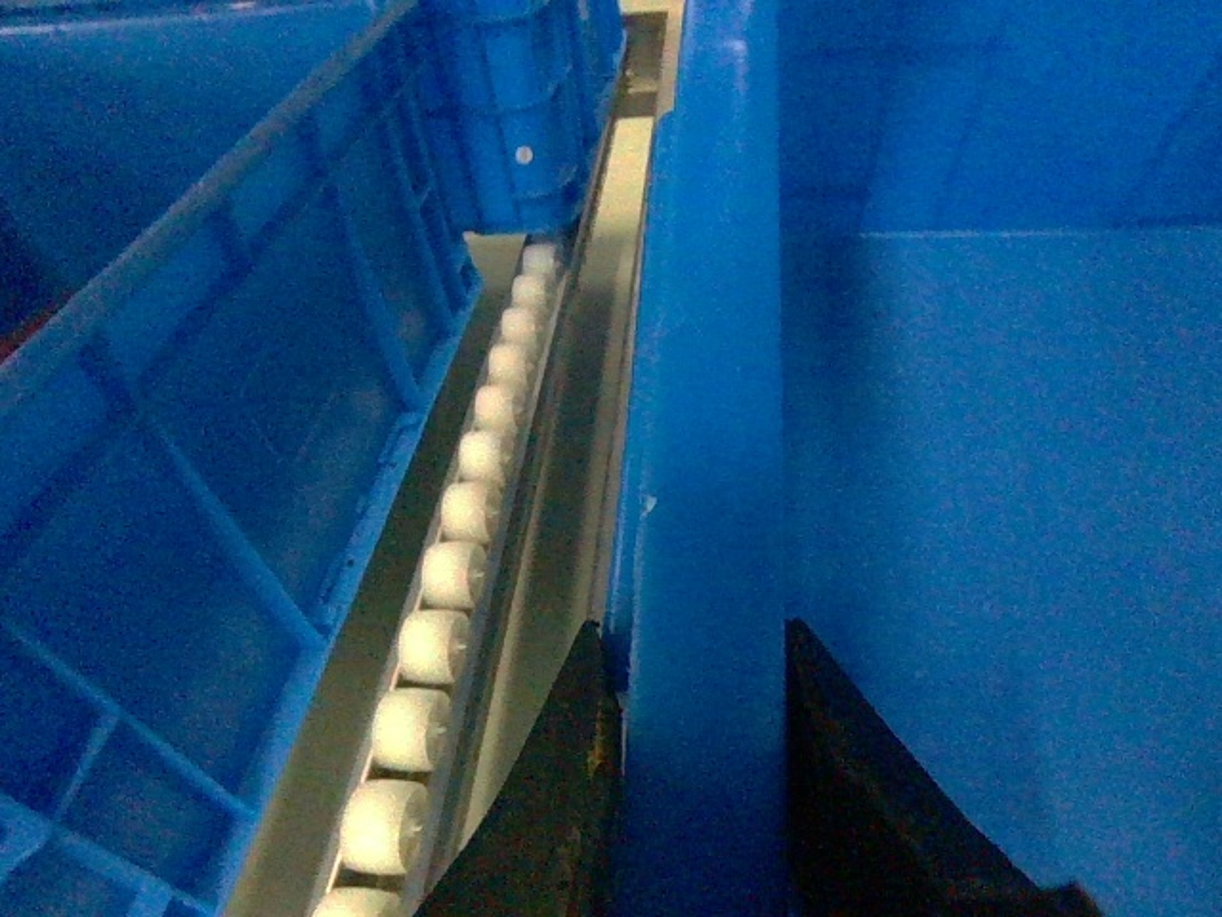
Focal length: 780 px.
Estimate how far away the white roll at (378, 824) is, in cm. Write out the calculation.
Physical size ≈ 2.7 cm
Opposite edges: (345, 816), (419, 835)
Size in the image = √((419 − 345)² + (835 − 816)²) = 76 px
Distance = focal length × physical size / size in the image = 780 × 2.7 / 76 = 27.7 cm
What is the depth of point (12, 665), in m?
0.17
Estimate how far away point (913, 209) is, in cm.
29.4
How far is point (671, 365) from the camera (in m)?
0.10
